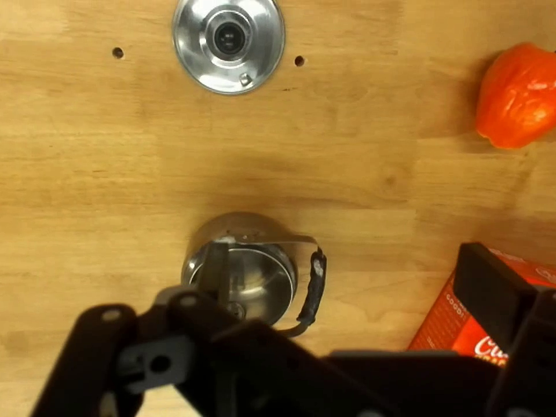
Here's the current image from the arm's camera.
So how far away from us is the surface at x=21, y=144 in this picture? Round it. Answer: 39 centimetres
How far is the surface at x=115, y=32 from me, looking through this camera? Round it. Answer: 36 centimetres
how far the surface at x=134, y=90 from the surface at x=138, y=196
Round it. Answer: 10 centimetres
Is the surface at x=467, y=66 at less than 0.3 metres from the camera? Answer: no
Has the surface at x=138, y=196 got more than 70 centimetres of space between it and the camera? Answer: no
